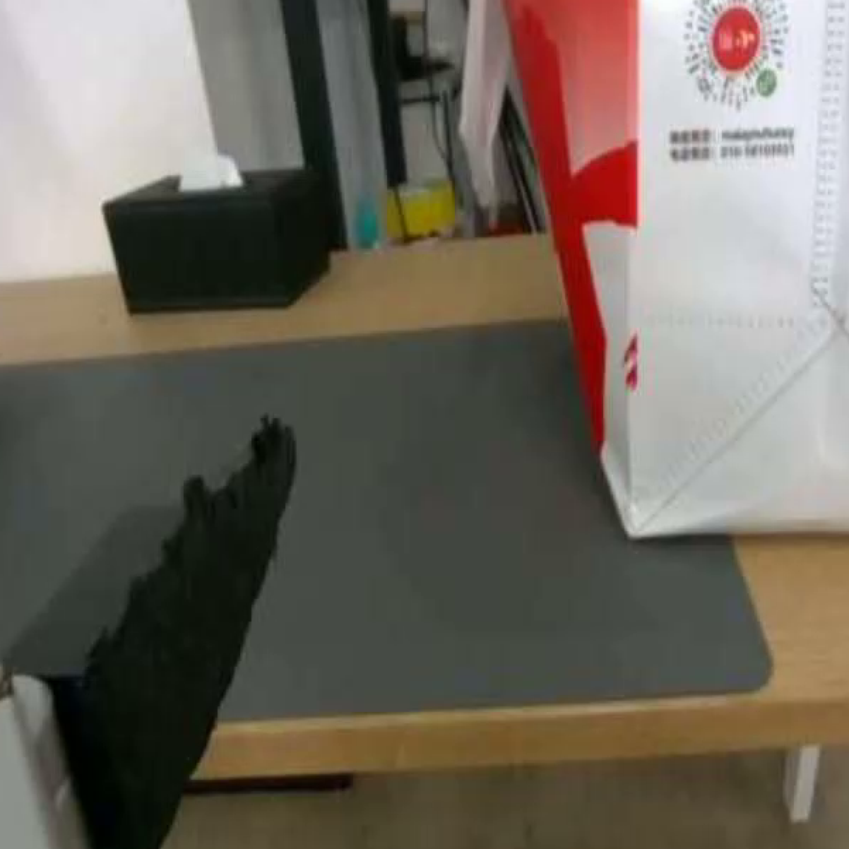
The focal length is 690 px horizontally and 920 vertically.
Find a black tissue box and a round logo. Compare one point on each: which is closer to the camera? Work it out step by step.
Black tissue box: at (247, 245), depth ≈ 73.0 cm
Round logo: at (736, 26), depth ≈ 31.8 cm
Depths: 31.8 < 73.0
Answer: round logo
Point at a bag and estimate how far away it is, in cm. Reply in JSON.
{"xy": [807, 146], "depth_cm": 32.6}
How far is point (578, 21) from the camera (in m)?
0.348
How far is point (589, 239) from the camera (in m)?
0.371
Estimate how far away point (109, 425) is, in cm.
56.5
